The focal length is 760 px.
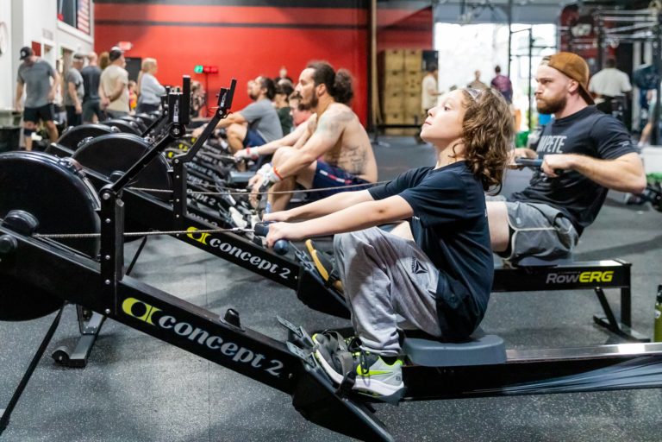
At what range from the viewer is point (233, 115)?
756 cm

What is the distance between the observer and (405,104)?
17781mm

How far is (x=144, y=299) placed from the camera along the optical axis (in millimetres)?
2043

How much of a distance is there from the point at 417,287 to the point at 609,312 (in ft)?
6.04

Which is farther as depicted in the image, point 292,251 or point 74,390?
point 292,251

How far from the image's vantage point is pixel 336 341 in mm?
2270

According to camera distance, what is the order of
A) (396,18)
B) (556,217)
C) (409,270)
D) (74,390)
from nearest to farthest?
(409,270)
(74,390)
(556,217)
(396,18)

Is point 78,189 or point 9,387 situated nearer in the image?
point 78,189

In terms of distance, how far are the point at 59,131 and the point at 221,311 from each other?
8015 millimetres

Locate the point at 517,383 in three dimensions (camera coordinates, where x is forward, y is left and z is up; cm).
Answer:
(226, -56, -49)

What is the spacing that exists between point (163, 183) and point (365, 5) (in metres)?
15.7

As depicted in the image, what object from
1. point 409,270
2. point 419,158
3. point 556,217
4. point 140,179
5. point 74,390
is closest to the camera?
point 409,270

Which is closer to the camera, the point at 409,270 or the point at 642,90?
the point at 409,270

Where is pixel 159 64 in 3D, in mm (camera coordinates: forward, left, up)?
(17750, 4042, 3677)

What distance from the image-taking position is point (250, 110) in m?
7.09

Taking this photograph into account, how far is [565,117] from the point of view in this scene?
355 centimetres

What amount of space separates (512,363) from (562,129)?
1671 mm

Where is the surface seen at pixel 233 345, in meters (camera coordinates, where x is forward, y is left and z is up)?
(2.07, 0.27, -0.34)

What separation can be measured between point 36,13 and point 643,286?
415 inches

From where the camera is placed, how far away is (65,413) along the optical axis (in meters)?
2.58

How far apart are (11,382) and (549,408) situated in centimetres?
201

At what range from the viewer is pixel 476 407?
2713 mm

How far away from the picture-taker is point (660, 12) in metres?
8.95
